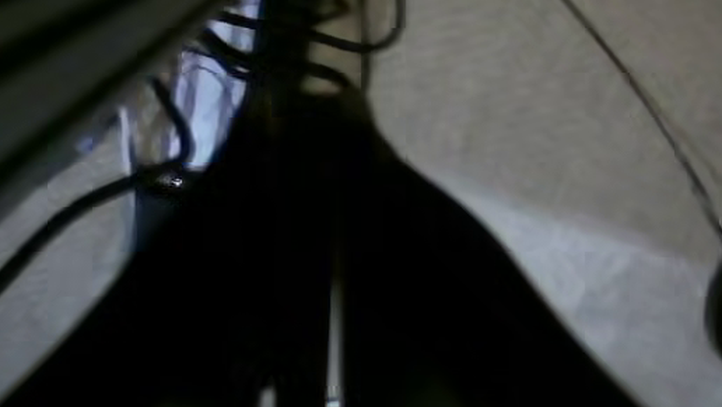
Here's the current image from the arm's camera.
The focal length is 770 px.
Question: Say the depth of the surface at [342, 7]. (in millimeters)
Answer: 626 millimeters

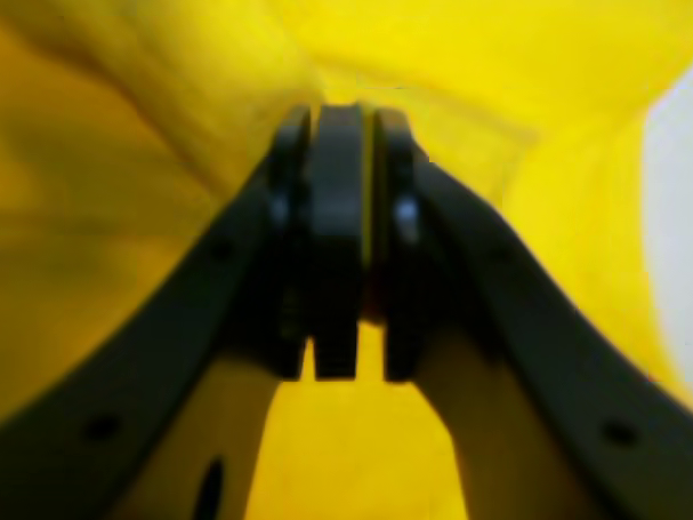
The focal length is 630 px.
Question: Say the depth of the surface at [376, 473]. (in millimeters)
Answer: 235 millimeters

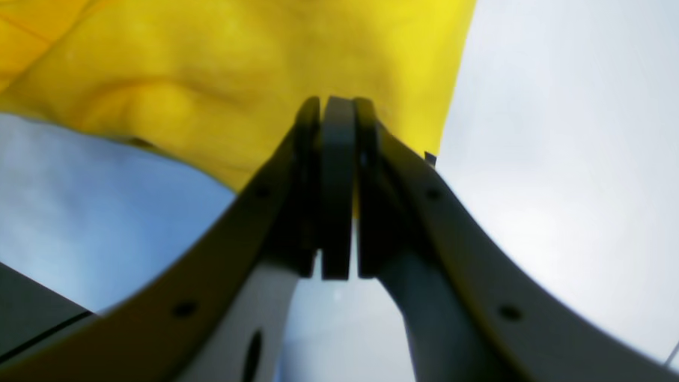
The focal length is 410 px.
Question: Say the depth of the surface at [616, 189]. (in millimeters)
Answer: 158 millimeters

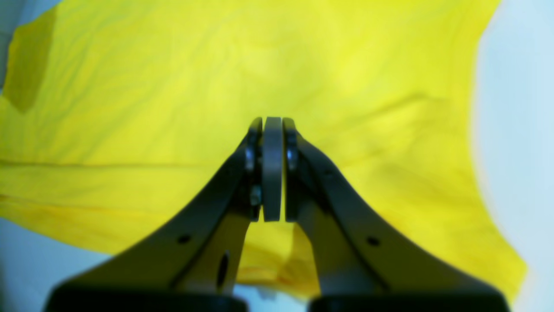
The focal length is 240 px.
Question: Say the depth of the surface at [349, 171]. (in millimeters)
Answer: 207 millimeters

